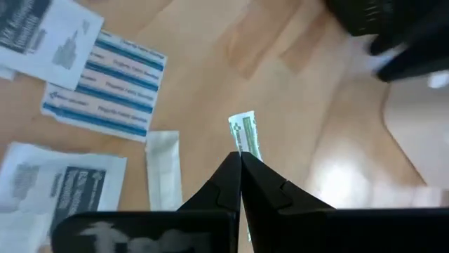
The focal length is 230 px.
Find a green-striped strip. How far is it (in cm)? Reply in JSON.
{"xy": [245, 135], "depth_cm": 11.0}
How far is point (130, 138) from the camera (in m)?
0.14
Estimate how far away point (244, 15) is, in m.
0.21
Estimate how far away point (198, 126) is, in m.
0.17
